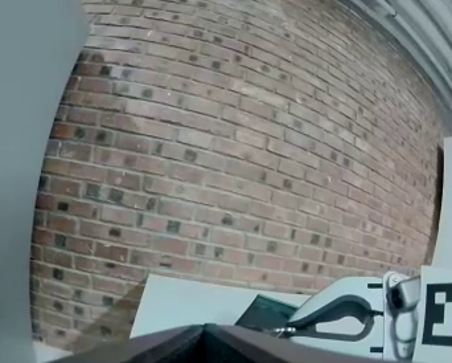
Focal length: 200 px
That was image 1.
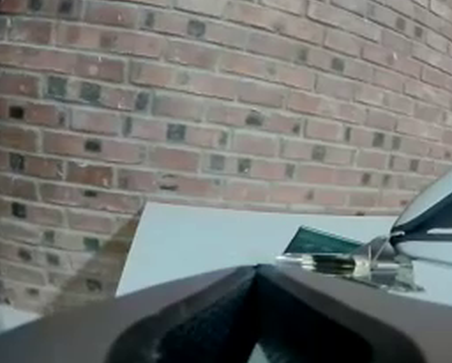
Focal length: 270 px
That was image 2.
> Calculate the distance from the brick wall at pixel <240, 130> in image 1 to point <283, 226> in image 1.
38.0 centimeters
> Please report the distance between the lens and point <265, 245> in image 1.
69.4 centimeters
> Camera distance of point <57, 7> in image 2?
45.4 centimeters
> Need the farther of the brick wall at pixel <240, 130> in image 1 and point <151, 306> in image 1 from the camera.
The brick wall at pixel <240, 130> in image 1
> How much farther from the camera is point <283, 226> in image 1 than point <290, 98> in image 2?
11.6 centimeters
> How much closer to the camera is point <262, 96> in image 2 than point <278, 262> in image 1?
10.8 centimeters
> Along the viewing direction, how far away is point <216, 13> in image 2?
51.7 centimeters
